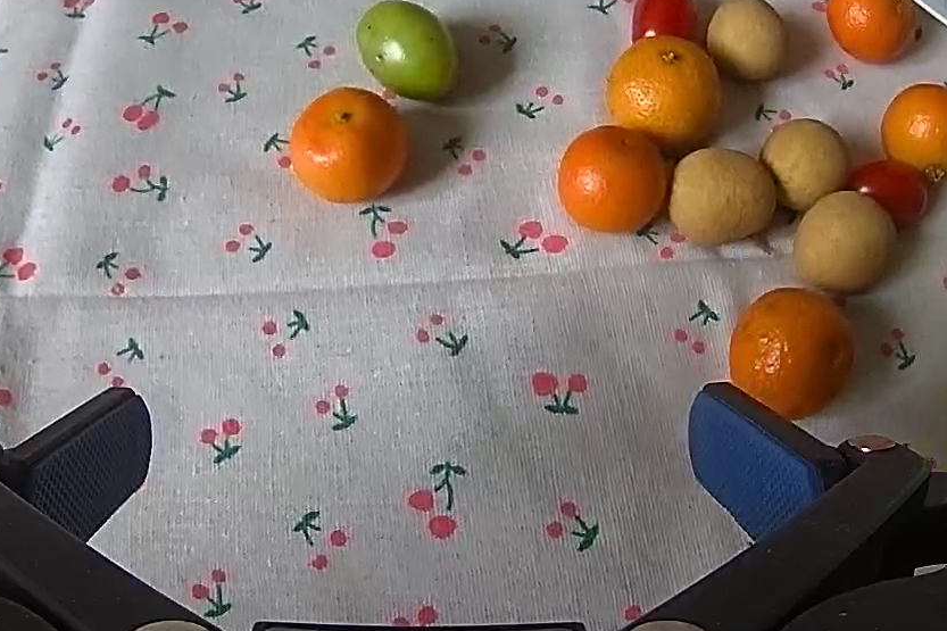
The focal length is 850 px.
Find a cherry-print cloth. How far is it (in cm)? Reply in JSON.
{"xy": [417, 407], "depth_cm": 20.7}
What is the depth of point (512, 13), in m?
0.280
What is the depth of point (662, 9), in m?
0.256
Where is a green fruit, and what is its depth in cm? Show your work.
Pixel: (405, 42)
Edge pixels: (371, 6), (445, 94)
Span in the image = √((445 − 371)² + (94 − 6)²) = 115 px
True span ≈ 3.5 cm
Depth = focal length × true span / span in the image = 850 × 3.5 / 115 = 25.9 cm
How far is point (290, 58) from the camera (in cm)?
27.4
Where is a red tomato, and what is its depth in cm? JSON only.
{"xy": [897, 187], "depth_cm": 21.8}
